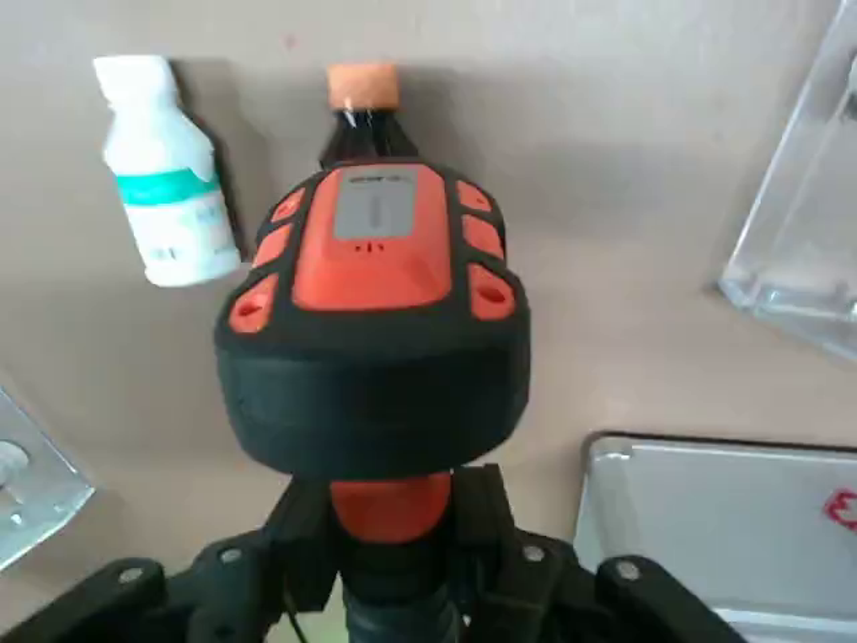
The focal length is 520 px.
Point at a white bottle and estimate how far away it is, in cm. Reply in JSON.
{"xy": [162, 174], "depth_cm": 22.5}
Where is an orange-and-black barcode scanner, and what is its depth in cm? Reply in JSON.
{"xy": [374, 322], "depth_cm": 8.0}
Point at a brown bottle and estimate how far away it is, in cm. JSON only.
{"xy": [363, 89], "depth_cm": 20.4}
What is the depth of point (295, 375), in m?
0.075
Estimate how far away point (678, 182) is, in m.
0.238
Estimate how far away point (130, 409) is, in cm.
35.5
